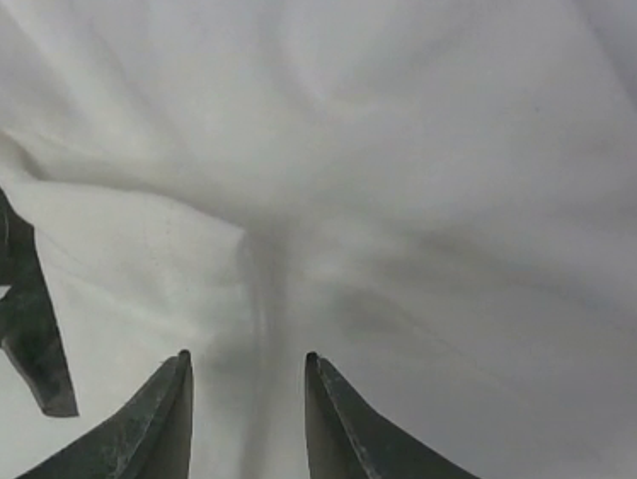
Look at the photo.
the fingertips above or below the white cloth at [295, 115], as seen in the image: below
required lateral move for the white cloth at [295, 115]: right
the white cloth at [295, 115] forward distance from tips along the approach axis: 4.0 cm
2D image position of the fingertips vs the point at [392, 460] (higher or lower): higher
